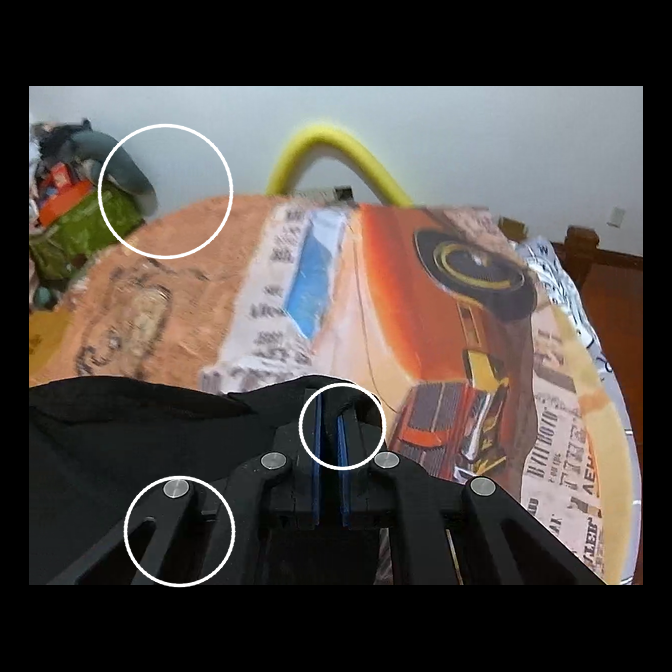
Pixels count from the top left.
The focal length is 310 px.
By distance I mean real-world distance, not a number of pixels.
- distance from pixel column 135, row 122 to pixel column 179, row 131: 26.1 centimetres
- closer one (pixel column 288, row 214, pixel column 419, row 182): pixel column 288, row 214
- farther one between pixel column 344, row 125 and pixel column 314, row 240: pixel column 344, row 125
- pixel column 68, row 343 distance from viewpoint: 38.9 centimetres
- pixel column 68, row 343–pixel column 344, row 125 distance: 103.3 centimetres
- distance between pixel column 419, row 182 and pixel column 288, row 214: 80.9 centimetres
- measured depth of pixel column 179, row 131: 95.7 centimetres
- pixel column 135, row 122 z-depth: 91.1 centimetres
